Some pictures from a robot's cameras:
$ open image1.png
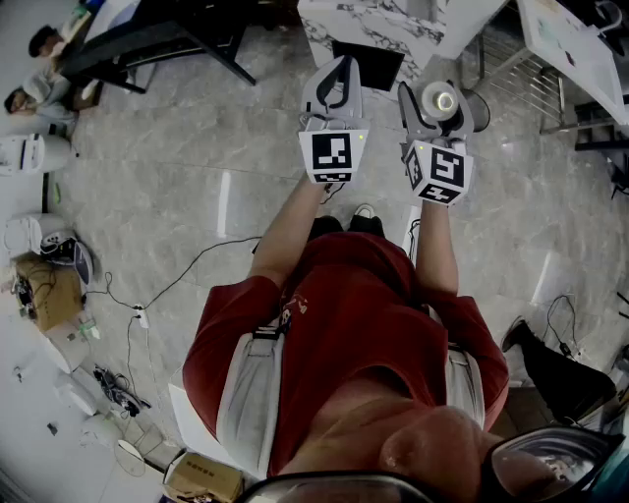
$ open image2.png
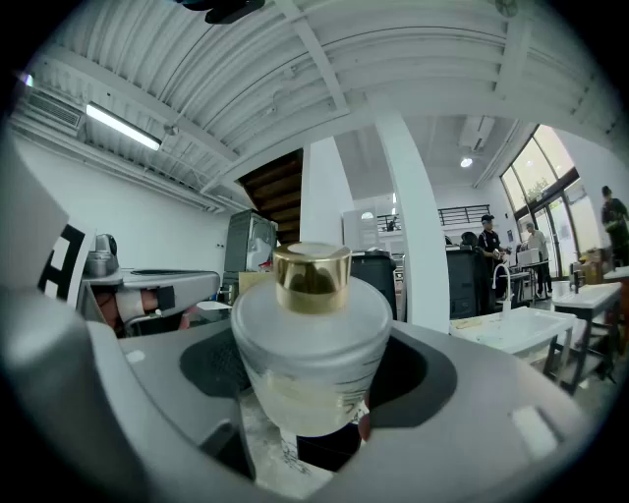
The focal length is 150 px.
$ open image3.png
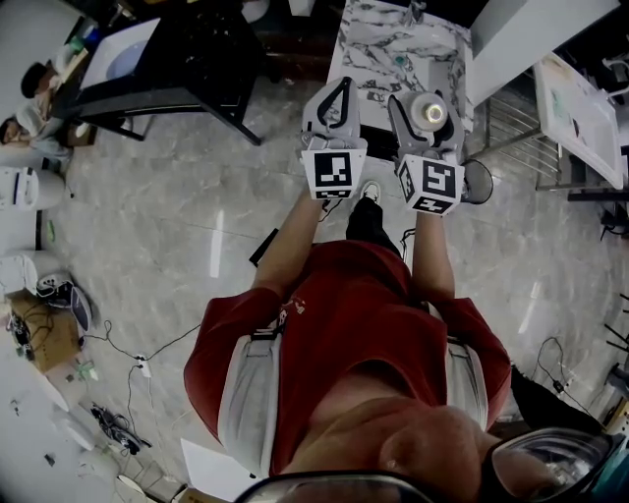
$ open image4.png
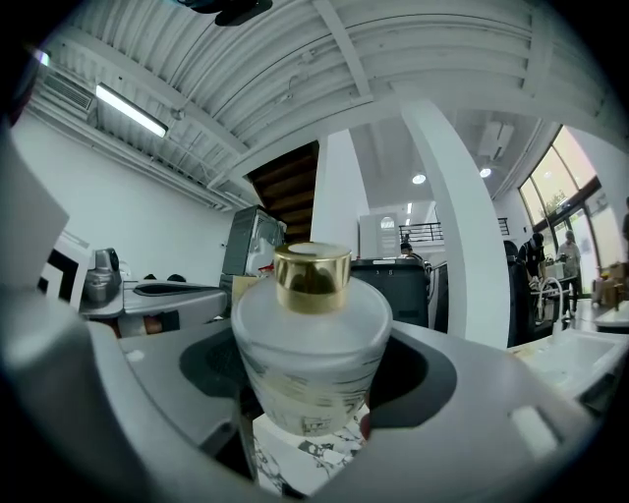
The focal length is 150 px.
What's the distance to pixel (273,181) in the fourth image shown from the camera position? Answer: 2.12 meters
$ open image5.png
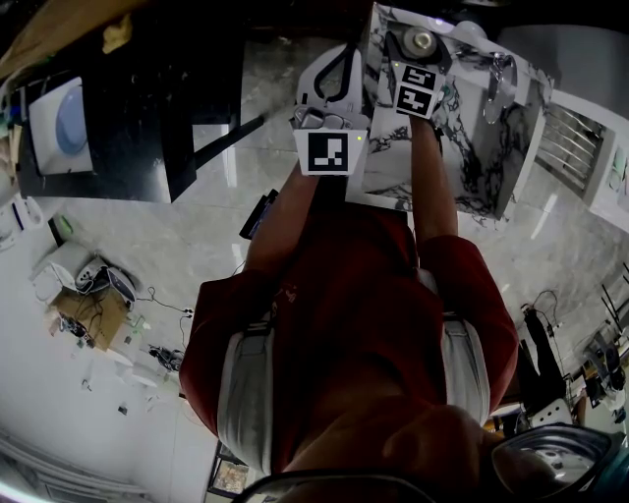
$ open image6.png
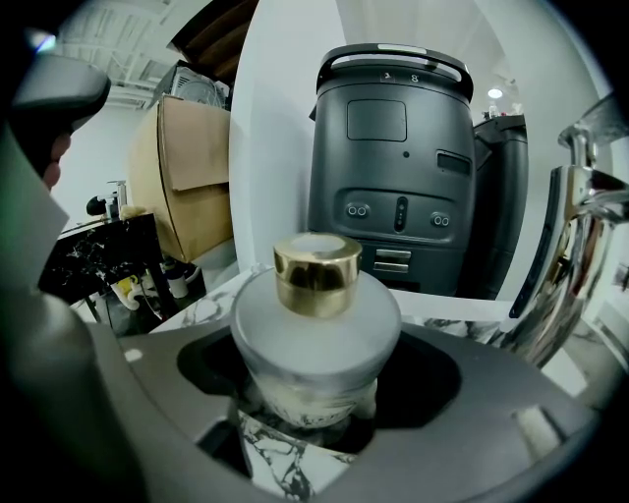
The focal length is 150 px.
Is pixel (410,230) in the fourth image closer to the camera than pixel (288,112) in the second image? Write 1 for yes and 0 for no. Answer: 0
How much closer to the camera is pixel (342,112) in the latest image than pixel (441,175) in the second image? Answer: 3.75 meters
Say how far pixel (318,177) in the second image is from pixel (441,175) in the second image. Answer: 5.35 meters
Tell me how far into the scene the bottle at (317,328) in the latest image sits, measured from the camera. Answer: 0.05 meters
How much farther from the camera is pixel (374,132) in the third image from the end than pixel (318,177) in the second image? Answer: 1.69 meters
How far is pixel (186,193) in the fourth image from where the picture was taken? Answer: 2.09 meters
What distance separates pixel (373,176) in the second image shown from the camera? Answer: 5.08 meters
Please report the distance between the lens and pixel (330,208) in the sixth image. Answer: 0.43 meters
